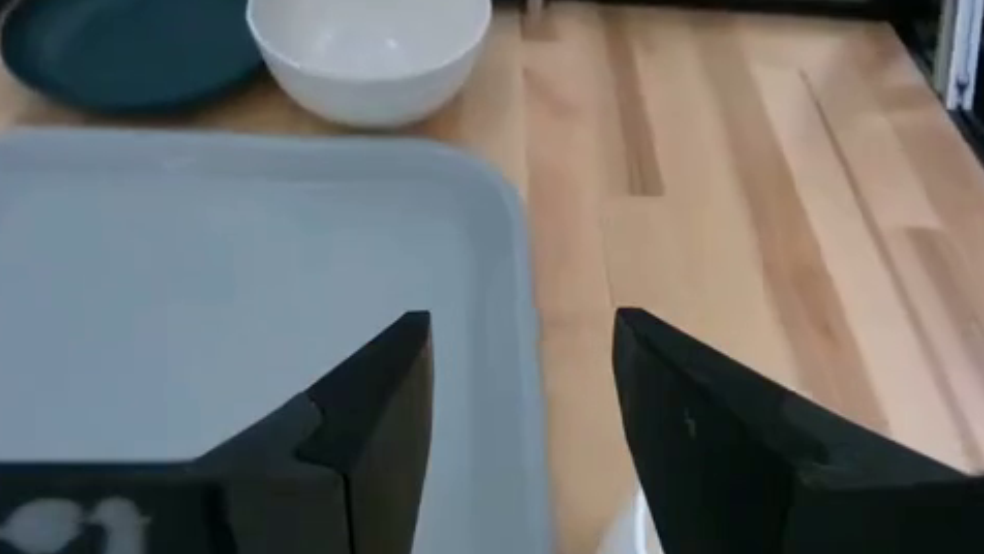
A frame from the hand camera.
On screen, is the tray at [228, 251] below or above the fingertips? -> Above
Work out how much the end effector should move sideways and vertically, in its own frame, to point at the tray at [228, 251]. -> Left: 149 mm and down: 89 mm
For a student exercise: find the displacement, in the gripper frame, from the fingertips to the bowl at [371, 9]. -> Left: 81 mm, up: 37 mm and forward: 397 mm
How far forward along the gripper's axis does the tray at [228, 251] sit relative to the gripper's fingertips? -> ~256 mm
